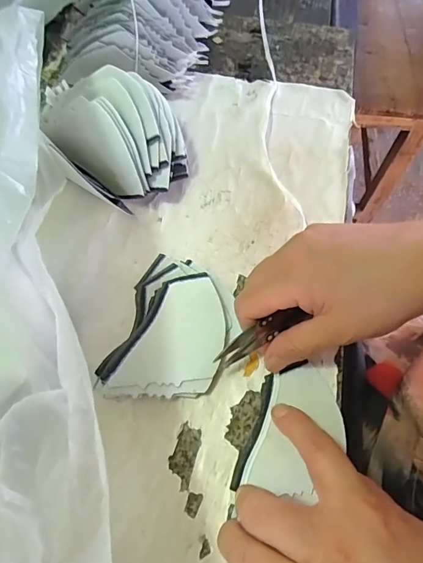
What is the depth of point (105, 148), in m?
0.296
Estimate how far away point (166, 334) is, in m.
0.283
